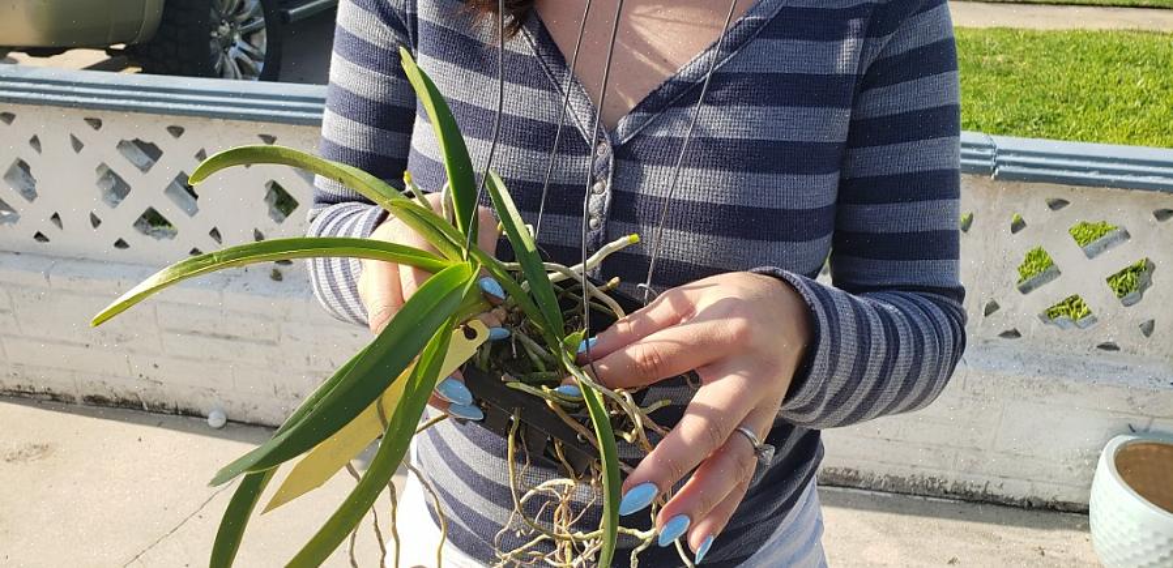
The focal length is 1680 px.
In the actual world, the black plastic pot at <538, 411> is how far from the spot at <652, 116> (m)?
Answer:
I get 0.243 m.
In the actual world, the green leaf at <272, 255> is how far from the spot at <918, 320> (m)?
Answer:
I get 0.418 m.
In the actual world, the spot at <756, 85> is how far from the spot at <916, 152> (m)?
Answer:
I get 0.114 m.
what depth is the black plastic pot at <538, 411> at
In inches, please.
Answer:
38.0 in or so.
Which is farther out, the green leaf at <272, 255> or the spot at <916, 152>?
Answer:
The spot at <916, 152>.
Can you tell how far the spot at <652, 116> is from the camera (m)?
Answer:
The depth is 1.107 m.
